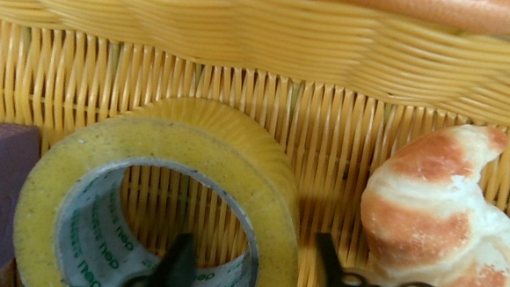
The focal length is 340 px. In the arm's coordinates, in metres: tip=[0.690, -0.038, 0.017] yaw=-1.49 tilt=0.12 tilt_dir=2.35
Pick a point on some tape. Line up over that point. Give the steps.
Tape: at (75, 240)
Where the gripper would land: (254, 247)
Error right in the picture ≈ -0.071 m
Error up in the picture ≈ 0.017 m
Picture right, in the arm's axes = (cos(yaw), sin(yaw)) = (cos(-1.49), sin(-1.49)) = (0.081, -0.997)
Picture up, in the arm's axes = (-sin(yaw), cos(yaw)) = (0.997, 0.081)
Move = error right * picture right + error up * picture up = -0.071 * (0.081, -0.997) + 0.017 * (0.997, 0.081) = (0.011, 0.072) m
New position = tip + move = (0.690, -0.038) + (0.011, 0.072) = (0.701, 0.034) m
Distance to move = sqrt(0.011^2 + 0.072^2) = 0.073 m
Lined up before the move (within 0.02 m)? 0.073 >= 0.02, so no
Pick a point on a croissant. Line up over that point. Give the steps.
Croissant: at (434, 232)
Where the gripper would land: (254, 247)
Error right in the picture ≈ 0.072 m
Error up in the picture ≈ 0.026 m
Picture right, in the arm's axes = (cos(yaw), sin(yaw)) = (cos(-1.49), sin(-1.49)) = (0.081, -0.997)
Picture up, in the arm's axes = (-sin(yaw), cos(yaw)) = (0.997, 0.081)
Move = error right * picture right + error up * picture up = 0.072 * (0.081, -0.997) + 0.026 * (0.997, 0.081) = (0.032, -0.070) m
New position = tip + move = (0.690, -0.038) + (0.032, -0.070) = (0.722, -0.108) m
Distance to move = sqrt(0.032^2 + (-0.070)^2) = 0.077 m
Lined up before the move (within 0.02 m)? 0.077 >= 0.02, so no
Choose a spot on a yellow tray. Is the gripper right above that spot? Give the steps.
Yellow tray: at (354, 58)
Where the gripper would land: (254, 247)
Error right in the picture ≈ 0.042 m
Error up in the picture ≈ 0.090 m
Picture right, in the arm's axes = (cos(yaw), sin(yaw)) = (cos(-1.49), sin(-1.49)) = (0.081, -0.997)
Picture up, in the arm's axes = (-sin(yaw), cos(yaw)) = (0.997, 0.081)
Move = error right * picture right + error up * picture up = 0.042 * (0.081, -0.997) + 0.090 * (0.997, 0.081) = (0.093, -0.035) m
New position = tip + move = (0.690, -0.038) + (0.093, -0.035) = (0.783, -0.073) m
Distance to move = sqrt(0.093^2 + (-0.035)^2) = 0.099 m
Lined up (within 0.02 m)? 0.099 >= 0.02, so no
